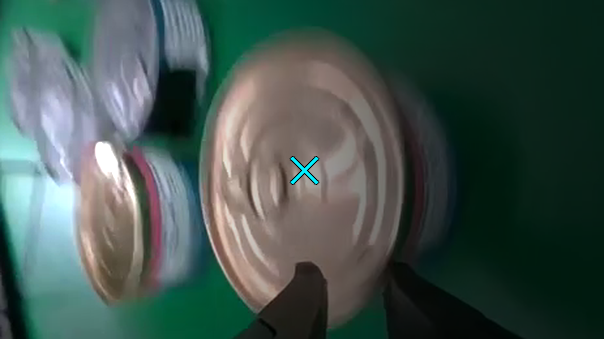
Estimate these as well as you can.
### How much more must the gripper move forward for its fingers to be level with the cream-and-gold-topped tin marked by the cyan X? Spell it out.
two centimetres

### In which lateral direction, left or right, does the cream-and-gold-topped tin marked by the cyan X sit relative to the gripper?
left

